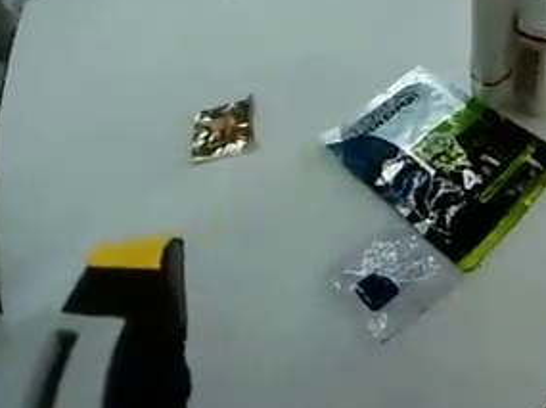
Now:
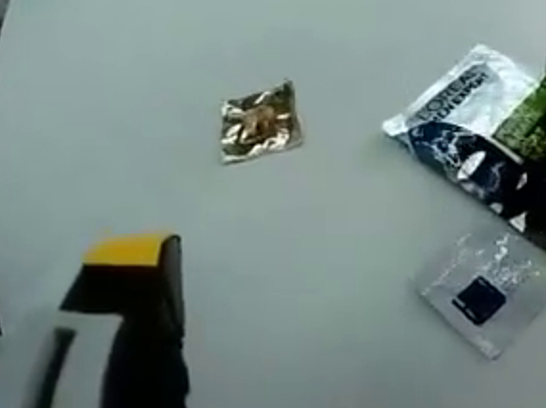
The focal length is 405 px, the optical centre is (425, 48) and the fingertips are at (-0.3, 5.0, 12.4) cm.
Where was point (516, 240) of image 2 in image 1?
[419, 242]
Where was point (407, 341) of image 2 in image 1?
[315, 320]
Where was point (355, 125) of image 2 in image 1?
[301, 134]
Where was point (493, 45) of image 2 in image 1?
[429, 66]
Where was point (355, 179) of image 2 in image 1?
[295, 182]
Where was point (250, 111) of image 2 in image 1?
[217, 119]
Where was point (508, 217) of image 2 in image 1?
[413, 221]
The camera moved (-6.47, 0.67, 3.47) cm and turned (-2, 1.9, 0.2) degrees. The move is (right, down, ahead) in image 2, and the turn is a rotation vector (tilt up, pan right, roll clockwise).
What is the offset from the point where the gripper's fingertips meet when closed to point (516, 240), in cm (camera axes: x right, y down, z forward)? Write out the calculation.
Match in image 1: (419, 242)
Lens distortion: too large to triangulate
Depth by eye ~ 21.4 cm
Right of the camera ~ 5.3 cm
Down from the camera ~ 11.2 cm
From the fingertips = (right, down, depth) - fingertips = (5.3, 11.2, 21.4) - (-0.3, 5.0, 12.4) = (5.6, 6.2, 9.0) cm
Between the fingers? no
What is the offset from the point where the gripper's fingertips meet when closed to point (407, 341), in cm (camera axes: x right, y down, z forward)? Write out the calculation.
Match in image 1: (315, 320)
Lens distortion: too large to triangulate
Depth by eye ~ 17.1 cm
Right of the camera ~ -1.0 cm
Down from the camera ~ 15.3 cm
From the fingertips = (right, down, depth) - fingertips = (-1.0, 15.3, 17.1) - (-0.3, 5.0, 12.4) = (-0.7, 10.3, 4.7) cm
Between the fingers? no
